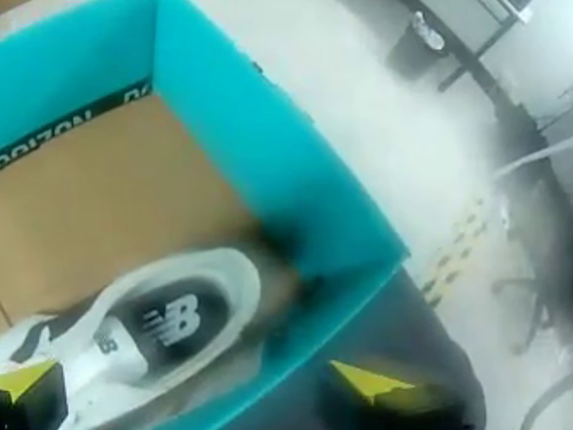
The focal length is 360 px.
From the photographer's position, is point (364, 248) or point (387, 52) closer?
point (364, 248)

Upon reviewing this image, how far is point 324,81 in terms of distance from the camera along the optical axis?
63.72 inches

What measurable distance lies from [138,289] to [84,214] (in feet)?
0.403

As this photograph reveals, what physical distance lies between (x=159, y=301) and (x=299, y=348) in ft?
0.380

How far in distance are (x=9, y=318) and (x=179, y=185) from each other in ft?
0.689

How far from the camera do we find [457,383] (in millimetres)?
405

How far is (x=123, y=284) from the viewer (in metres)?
0.220

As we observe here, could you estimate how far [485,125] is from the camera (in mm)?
2061

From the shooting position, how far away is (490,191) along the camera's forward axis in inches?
72.42

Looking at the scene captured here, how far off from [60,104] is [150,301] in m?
0.203

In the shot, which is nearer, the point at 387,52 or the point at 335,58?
the point at 335,58

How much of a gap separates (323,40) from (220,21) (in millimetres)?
539

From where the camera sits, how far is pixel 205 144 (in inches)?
13.88

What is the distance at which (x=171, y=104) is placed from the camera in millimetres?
358

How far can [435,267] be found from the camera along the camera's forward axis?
58.99 inches

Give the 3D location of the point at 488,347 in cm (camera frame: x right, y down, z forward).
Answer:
(102.9, 60.2, 148.3)

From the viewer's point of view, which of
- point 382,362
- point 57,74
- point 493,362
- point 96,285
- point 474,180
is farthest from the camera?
point 474,180

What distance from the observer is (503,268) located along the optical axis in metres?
1.691

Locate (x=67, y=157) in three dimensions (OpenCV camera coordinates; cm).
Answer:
(-21.4, -6.0, 30.7)

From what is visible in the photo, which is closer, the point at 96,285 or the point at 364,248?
the point at 364,248

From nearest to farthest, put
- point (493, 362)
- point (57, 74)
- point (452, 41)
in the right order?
point (57, 74), point (493, 362), point (452, 41)

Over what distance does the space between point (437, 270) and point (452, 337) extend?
302 millimetres

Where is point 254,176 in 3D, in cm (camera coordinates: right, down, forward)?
(-2.7, -3.4, 31.6)
